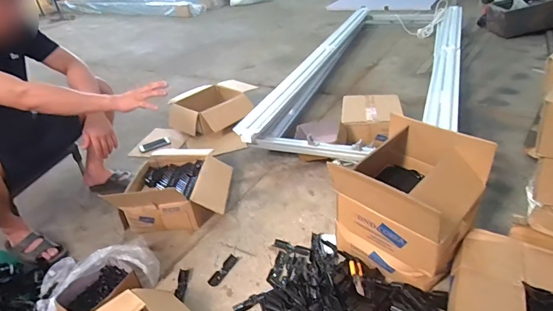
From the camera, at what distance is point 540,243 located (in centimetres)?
96.8

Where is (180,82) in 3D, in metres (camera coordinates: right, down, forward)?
(-0.713, -0.544, 2.698)

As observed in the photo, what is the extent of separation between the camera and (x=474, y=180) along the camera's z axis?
38.37 inches

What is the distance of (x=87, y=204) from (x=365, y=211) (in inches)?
45.87

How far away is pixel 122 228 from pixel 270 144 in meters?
0.679

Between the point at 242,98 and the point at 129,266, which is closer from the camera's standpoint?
the point at 129,266

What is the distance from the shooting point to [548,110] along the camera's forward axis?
2.705ft

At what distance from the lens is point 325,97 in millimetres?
2090

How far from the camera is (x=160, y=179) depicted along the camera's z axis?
1.466 meters

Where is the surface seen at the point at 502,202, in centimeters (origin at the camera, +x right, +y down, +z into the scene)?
(79.9, 16.6, 128.0)

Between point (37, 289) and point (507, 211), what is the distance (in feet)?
5.131

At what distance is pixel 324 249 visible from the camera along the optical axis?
46.30 inches

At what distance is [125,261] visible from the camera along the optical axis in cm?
111.6

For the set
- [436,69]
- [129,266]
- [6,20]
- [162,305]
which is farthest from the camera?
[436,69]

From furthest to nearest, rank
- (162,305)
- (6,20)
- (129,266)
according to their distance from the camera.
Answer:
1. (6,20)
2. (129,266)
3. (162,305)

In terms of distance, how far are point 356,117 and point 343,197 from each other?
0.779 metres

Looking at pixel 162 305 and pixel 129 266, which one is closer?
pixel 162 305

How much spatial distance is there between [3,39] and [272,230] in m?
1.159

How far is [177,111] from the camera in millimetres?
1951

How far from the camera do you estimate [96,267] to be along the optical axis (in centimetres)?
110.5

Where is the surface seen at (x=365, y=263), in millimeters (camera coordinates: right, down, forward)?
(270, 327, 1091)

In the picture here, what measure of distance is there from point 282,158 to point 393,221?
2.629 ft

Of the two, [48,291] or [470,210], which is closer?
[470,210]
